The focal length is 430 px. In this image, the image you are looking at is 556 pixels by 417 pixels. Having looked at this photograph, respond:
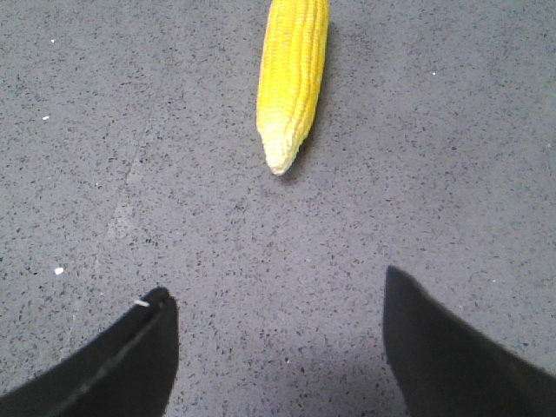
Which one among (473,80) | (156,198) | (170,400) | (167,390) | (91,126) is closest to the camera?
(167,390)

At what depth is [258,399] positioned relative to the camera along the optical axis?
234 mm

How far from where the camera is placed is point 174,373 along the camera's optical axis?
0.11 meters

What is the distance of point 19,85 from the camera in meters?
0.35

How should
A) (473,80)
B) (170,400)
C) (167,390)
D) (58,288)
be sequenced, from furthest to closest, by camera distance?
1. (473,80)
2. (58,288)
3. (170,400)
4. (167,390)

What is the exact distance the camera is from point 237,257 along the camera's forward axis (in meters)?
0.28

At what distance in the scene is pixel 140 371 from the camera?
0.291 feet

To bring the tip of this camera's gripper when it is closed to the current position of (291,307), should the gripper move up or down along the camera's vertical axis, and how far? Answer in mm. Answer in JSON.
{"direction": "down", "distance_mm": 34}

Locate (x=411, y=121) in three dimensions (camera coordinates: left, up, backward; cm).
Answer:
(-10.8, 6.1, -34.1)

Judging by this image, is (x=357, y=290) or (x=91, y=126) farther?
(x=91, y=126)

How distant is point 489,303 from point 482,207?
0.07 m

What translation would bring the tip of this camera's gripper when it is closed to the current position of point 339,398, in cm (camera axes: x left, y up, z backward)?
(-3.2, -7.7, -11.9)

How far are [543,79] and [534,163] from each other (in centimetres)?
9.6

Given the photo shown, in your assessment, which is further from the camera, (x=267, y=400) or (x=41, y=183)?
(x=41, y=183)

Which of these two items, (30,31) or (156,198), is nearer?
(156,198)

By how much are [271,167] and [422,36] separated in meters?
0.22

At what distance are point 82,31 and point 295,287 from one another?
0.30m

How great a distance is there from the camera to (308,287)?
0.878 feet

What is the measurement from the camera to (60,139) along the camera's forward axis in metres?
0.33

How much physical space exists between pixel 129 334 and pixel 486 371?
6.7 cm

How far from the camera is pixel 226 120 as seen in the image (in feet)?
1.11

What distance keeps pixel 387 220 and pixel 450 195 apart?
5.2 cm

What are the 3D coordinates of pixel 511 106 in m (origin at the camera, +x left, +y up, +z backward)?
(-0.192, 0.075, -0.351)

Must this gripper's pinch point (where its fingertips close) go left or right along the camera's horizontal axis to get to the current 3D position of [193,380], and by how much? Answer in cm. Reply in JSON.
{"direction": "left", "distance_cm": 4.8}

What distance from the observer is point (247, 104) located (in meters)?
0.35

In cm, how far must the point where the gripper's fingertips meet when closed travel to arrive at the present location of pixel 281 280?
15.5

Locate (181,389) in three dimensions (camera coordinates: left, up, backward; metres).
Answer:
(0.052, -0.105, -0.236)
